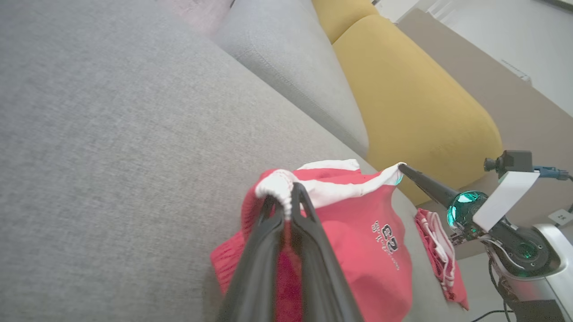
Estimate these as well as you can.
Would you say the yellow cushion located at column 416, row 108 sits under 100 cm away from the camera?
yep

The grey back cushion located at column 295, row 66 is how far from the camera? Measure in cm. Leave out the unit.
57.1

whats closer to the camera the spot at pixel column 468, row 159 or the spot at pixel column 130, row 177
spot at pixel column 130, row 177

